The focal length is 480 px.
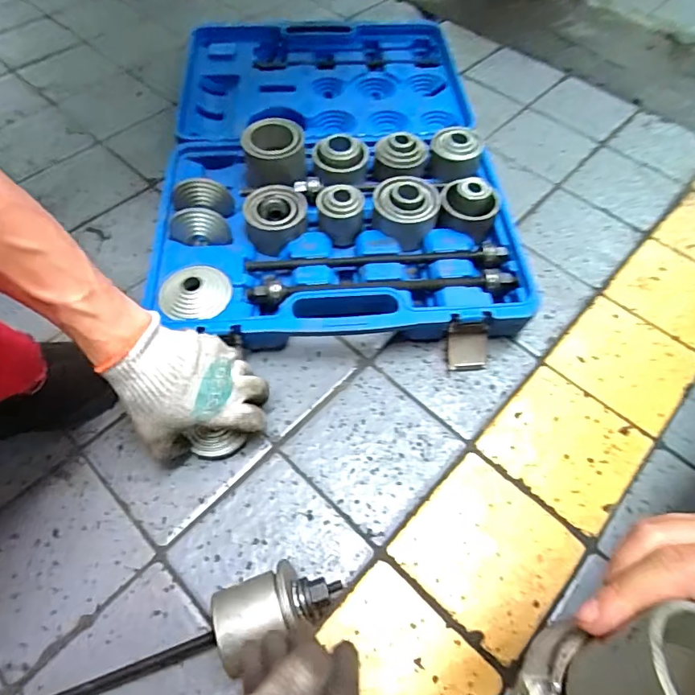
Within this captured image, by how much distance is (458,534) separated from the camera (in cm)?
48.7

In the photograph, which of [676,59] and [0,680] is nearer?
[0,680]

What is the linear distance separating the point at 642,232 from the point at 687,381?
25.2 cm

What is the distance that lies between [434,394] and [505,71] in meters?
0.729

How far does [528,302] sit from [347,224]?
0.253m

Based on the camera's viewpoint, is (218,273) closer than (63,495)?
No

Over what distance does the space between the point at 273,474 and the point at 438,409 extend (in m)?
0.202

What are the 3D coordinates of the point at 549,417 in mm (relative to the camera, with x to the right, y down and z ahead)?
(234, 82, 554)

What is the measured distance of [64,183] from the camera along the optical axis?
77.1 centimetres

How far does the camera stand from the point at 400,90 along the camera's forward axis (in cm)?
86.4

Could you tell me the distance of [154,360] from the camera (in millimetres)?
437

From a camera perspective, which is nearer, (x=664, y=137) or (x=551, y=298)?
(x=551, y=298)

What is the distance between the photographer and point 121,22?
1059 mm

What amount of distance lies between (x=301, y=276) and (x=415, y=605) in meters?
0.394

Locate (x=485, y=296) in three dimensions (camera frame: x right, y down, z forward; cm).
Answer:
(17.4, -6.4, 60.0)

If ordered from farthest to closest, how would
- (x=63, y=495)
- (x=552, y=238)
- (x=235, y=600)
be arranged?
(x=552, y=238) → (x=63, y=495) → (x=235, y=600)

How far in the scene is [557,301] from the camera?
25.43 inches

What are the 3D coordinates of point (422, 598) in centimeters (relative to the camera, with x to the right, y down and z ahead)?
(7.2, 24.1, 45.8)

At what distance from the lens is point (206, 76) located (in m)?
0.874

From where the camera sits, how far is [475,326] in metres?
0.577

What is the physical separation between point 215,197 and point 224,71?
1.227ft

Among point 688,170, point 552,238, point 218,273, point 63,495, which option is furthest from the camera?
point 688,170

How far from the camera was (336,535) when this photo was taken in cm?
48.6
